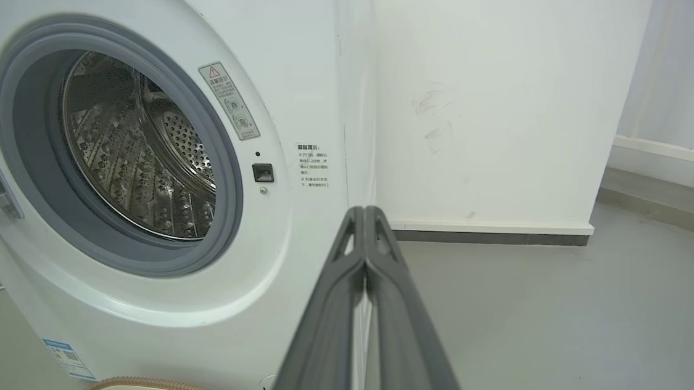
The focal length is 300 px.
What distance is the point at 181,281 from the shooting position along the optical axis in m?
0.467

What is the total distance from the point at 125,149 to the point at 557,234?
124.2 cm

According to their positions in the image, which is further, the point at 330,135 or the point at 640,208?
the point at 640,208

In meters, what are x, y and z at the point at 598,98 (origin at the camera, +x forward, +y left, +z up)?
(0.791, -0.689, 0.267)

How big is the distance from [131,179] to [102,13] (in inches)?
19.33

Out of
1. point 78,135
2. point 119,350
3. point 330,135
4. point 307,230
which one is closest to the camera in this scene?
point 330,135

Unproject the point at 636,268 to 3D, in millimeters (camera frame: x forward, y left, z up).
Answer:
(841, -866, -221)

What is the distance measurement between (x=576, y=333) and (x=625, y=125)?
1.088 m

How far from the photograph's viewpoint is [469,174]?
36.71 inches

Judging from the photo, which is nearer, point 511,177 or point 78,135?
point 78,135

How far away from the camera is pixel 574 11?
71.8 centimetres

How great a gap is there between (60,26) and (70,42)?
0.018 meters

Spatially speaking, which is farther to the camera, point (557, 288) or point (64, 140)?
point (557, 288)

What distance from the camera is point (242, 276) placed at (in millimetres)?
442

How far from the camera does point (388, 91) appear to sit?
87.2 cm

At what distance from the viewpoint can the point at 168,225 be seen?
27.85 inches

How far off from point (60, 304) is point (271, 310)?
38.3 centimetres

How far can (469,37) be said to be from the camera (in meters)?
0.783

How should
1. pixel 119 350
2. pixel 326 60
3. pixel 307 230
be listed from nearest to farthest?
1. pixel 326 60
2. pixel 307 230
3. pixel 119 350

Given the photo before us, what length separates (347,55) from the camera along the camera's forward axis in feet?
1.012

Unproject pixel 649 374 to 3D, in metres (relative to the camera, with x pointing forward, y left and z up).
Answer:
(0.566, -0.628, -0.374)

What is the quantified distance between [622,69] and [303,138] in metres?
0.934

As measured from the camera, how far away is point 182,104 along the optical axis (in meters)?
0.336
